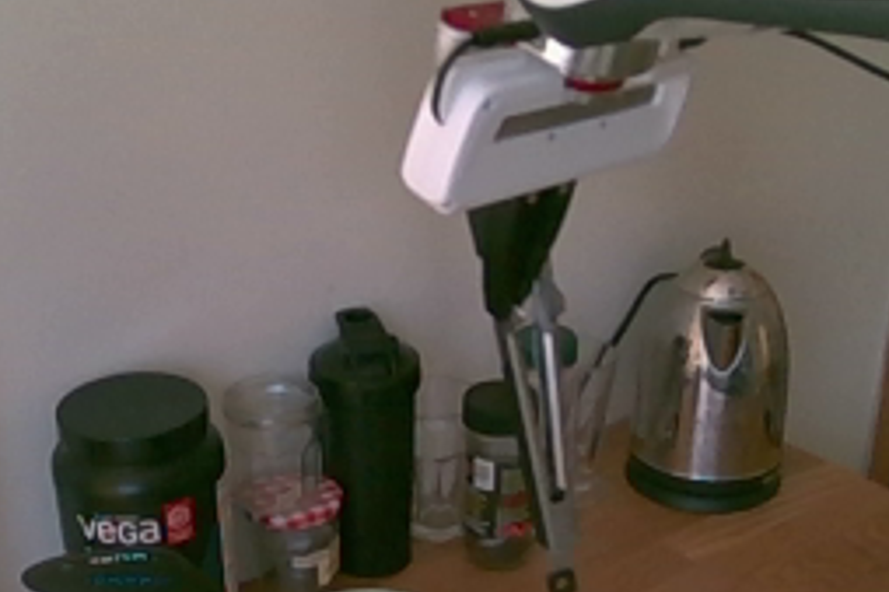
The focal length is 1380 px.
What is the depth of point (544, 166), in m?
0.779
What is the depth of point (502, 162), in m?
0.752
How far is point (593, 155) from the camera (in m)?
0.805
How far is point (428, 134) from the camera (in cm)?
73.2
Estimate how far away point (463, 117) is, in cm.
71.3
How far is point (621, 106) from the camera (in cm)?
79.7
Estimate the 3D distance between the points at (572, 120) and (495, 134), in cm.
6.0
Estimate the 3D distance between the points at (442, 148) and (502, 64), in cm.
5.3
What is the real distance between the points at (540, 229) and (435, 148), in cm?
12.2
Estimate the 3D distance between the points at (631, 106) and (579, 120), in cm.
4.5
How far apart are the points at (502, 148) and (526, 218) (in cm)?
7.6
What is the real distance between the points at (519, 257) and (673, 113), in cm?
12.7
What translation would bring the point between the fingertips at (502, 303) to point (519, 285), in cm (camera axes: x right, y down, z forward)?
0.9, -0.8, -2.1
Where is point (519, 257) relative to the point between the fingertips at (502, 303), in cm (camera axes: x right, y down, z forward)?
0.7, -2.1, -4.0
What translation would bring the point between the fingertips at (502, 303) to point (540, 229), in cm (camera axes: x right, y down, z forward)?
1.9, -3.8, -4.4
